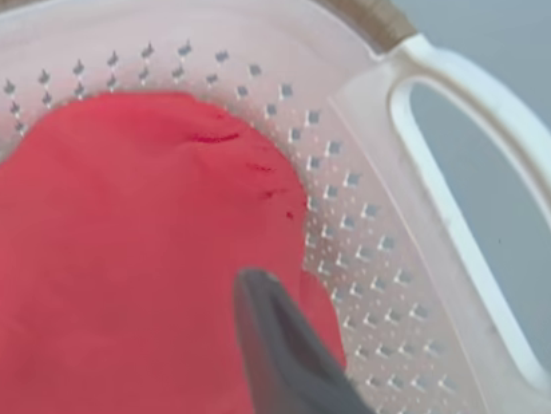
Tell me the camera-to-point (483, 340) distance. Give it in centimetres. 24.4
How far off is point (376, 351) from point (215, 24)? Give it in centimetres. 15.7
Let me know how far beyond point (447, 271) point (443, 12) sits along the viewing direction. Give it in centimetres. 14.4
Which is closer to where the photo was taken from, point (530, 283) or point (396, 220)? point (396, 220)
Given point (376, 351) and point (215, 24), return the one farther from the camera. point (376, 351)
